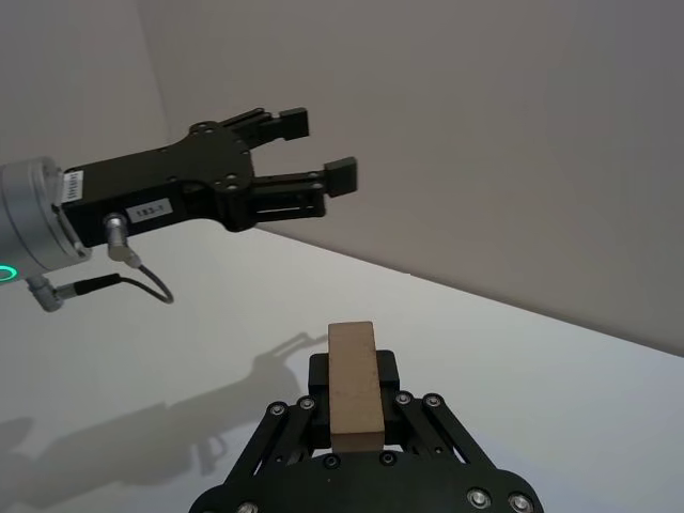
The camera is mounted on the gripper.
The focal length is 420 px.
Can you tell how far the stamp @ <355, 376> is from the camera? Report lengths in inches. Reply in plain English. Relative to the camera, the stamp @ <355, 376> sits at a depth of 5.8 inches.
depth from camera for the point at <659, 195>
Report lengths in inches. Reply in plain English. From the lens, the point at <659, 195> is about 13.1 inches away.
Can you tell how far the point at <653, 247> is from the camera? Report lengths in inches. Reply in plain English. The distance between the lens and the point at <653, 247> is 13.9 inches.
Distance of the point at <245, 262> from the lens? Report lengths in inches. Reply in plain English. In this image, the depth of the point at <245, 262> is roughly 22.8 inches.
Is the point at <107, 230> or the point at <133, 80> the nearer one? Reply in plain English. Of the point at <107, 230> and the point at <133, 80>, nearest the camera position is the point at <107, 230>.
